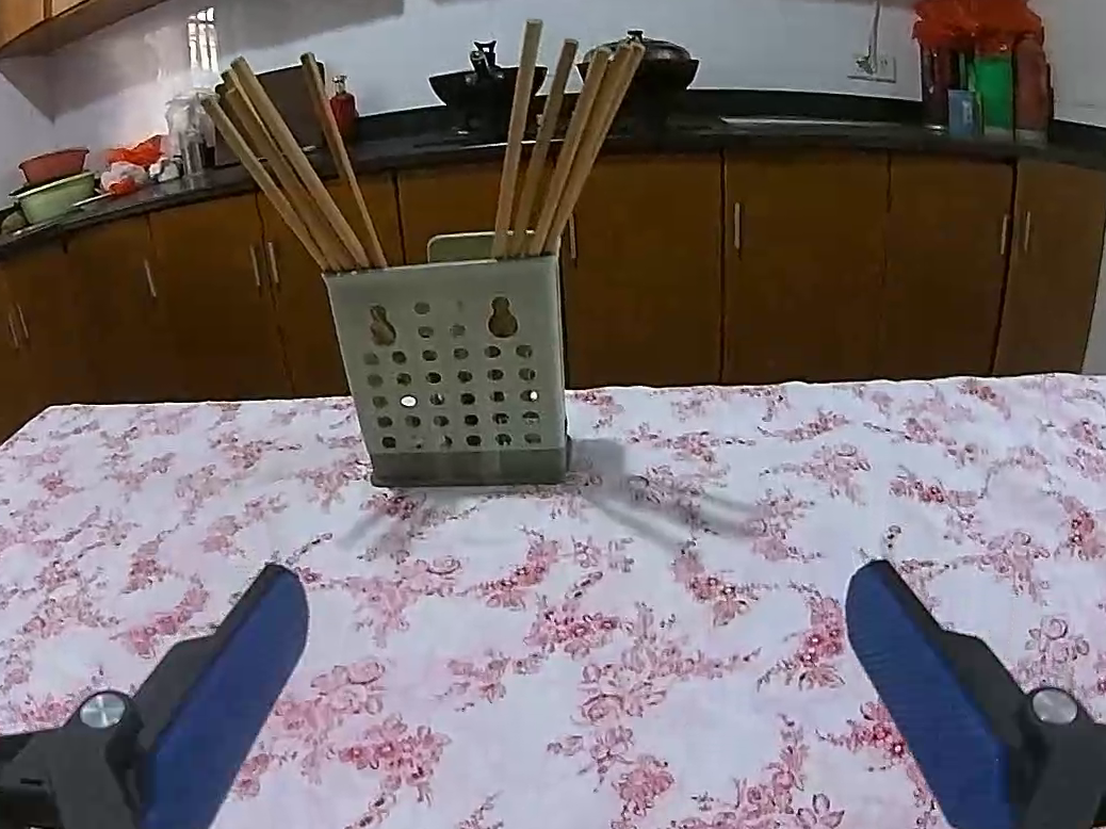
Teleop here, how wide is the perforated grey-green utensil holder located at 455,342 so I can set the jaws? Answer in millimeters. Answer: Approximately 127 mm.
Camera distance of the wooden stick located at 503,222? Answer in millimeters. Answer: Approximately 317 mm.
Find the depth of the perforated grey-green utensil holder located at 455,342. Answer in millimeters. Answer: Approximately 357 mm.
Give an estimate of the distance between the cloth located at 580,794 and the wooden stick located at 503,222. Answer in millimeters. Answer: Approximately 258 mm.
